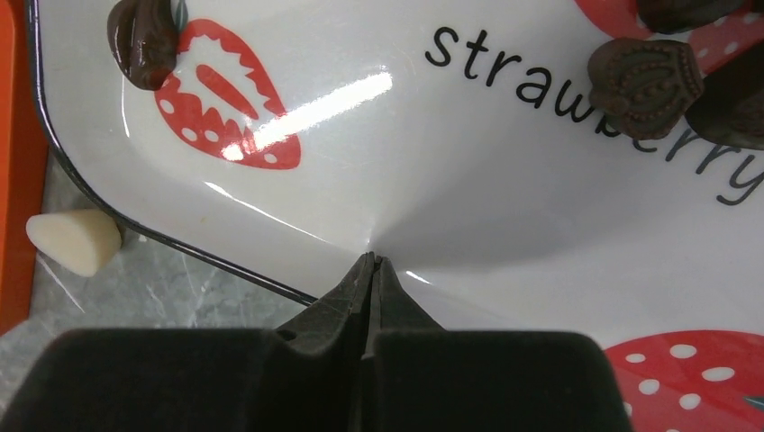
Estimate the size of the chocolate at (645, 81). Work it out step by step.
Physical span: about 2.5 cm
Opposite edges: (645, 41), (645, 139)
Span in pixels = 139 - 41 = 98 px
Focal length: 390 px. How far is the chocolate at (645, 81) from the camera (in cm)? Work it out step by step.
Depth = focal length * physical span / span in pixels = 390 * 2.5 / 98 = 9.9 cm
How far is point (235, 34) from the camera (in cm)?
12.8
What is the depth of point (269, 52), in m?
0.13
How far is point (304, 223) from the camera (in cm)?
15.5
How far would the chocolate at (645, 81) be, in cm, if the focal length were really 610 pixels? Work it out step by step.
Depth = focal length * physical span / span in pixels = 610 * 2.5 / 98 = 15.6 cm
